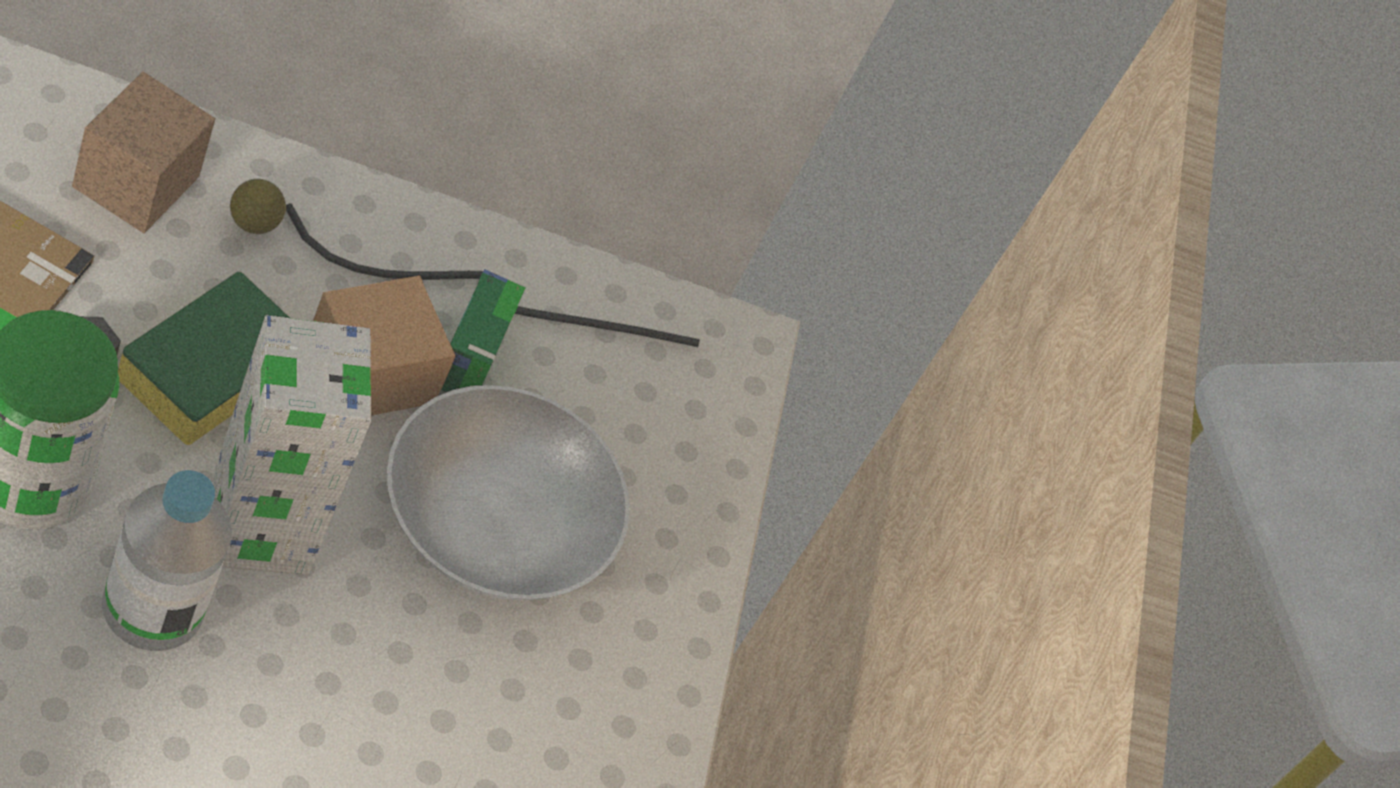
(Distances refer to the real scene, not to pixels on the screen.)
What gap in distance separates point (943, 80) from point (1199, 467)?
2.009 feet

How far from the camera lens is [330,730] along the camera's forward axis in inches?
69.36

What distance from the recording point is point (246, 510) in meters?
1.747

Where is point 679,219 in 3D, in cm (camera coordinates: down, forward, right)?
(-15.8, 248.0, -1.9)

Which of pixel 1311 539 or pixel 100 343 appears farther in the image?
pixel 1311 539

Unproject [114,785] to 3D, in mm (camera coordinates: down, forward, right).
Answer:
(242, 1693, -362)

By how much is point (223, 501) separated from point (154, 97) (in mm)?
321

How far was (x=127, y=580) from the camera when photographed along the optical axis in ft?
5.584

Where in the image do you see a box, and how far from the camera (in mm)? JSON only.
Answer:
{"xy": [293, 441], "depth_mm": 1686}

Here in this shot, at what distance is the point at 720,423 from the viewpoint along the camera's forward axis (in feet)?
6.573

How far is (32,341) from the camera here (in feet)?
5.540

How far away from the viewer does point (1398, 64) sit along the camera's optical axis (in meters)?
3.812

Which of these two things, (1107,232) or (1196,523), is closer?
(1107,232)

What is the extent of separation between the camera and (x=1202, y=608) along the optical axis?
314.7cm

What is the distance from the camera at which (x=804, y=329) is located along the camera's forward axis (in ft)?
10.476

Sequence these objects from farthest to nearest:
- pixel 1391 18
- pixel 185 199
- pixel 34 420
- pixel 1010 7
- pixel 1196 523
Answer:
pixel 1391 18 → pixel 1010 7 → pixel 1196 523 → pixel 185 199 → pixel 34 420

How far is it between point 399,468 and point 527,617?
0.133 metres

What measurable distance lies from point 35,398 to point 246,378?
0.453 feet
